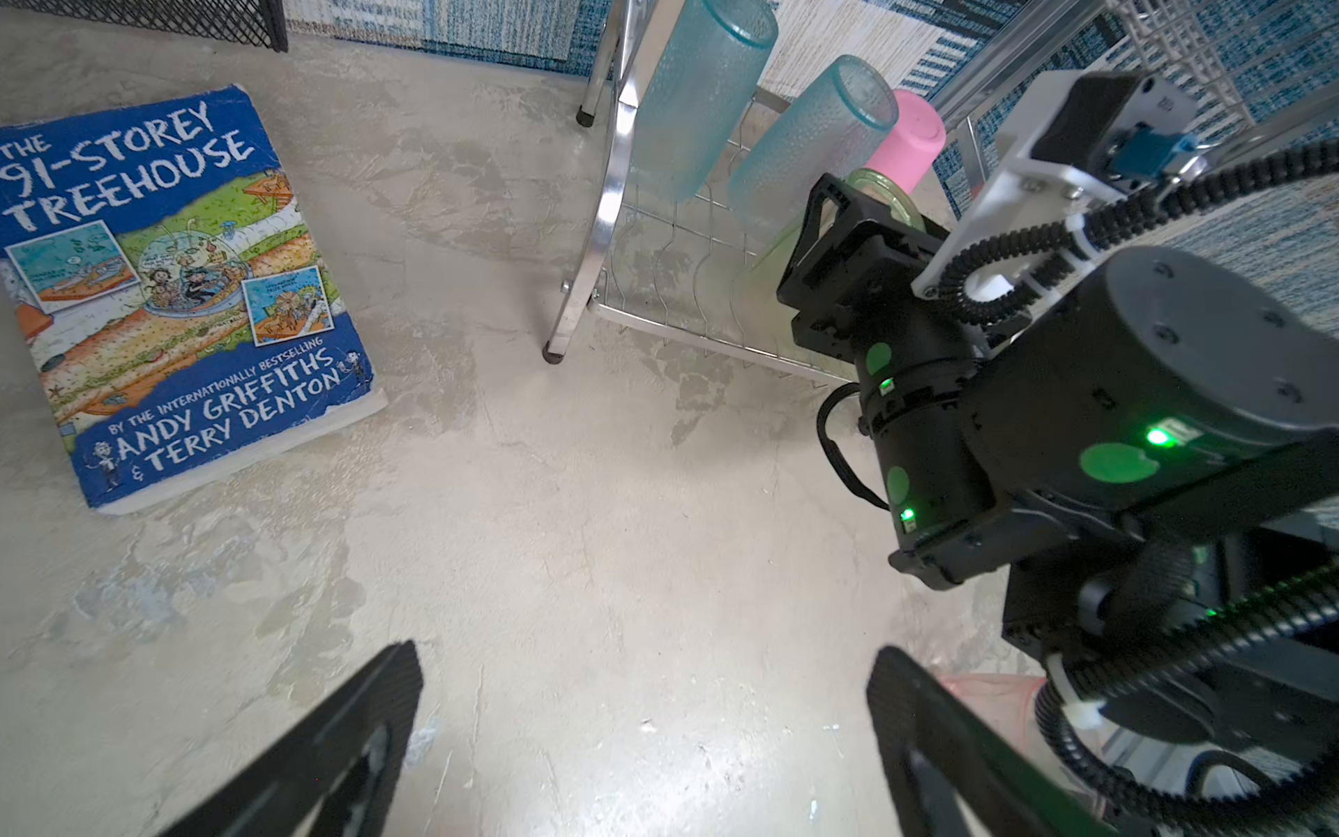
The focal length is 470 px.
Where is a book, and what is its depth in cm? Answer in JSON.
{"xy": [202, 361], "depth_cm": 24.2}
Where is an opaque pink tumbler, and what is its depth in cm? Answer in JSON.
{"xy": [904, 158], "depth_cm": 35.5}
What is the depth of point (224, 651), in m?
0.233
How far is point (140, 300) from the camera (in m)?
0.241
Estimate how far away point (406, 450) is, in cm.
29.2
